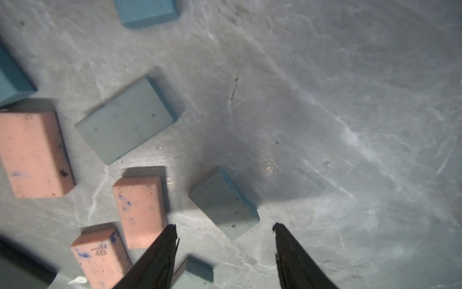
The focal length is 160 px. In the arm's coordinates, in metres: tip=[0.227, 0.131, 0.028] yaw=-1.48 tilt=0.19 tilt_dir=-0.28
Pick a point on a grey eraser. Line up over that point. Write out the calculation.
Grey eraser: pixel (222, 202)
Where the gripper would land: (225, 219)
Gap right in the picture ≈ -0.003 m
Gap up in the picture ≈ 0.012 m
Picture right, in the arm's axes = (cos(yaw), sin(yaw)) = (cos(-1.48), sin(-1.48)) = (0.091, -0.996)
Picture up, in the arm's axes = (-sin(yaw), cos(yaw)) = (0.996, 0.091)
Move = gap right × picture right + gap up × picture up = -0.003 × (0.091, -0.996) + 0.012 × (0.996, 0.091) = (0.012, 0.004) m
Goal = tip + move = (0.227, 0.131) + (0.012, 0.004) = (0.239, 0.135) m
Distance to move = √(0.012² + 0.004²) = 0.013 m
Lined up to begin with (within 0.02 m)? 0.013 < 0.02, so yes
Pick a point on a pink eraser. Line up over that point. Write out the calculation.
Pink eraser: pixel (141, 210)
Where the gripper would land: (225, 219)
Gap right in the picture ≈ -0.051 m
Gap up in the picture ≈ 0.010 m
Picture right, in the arm's axes = (cos(yaw), sin(yaw)) = (cos(-1.48), sin(-1.48)) = (0.091, -0.996)
Picture up, in the arm's axes = (-sin(yaw), cos(yaw)) = (0.996, 0.091)
Move = gap right × picture right + gap up × picture up = -0.051 × (0.091, -0.996) + 0.010 × (0.996, 0.091) = (0.005, 0.052) m
Goal = tip + move = (0.227, 0.131) + (0.005, 0.052) = (0.232, 0.183) m
Distance to move = √(0.005² + 0.052²) = 0.052 m
Lined up to begin with (within 0.02 m)? 0.052 ≥ 0.02, so no
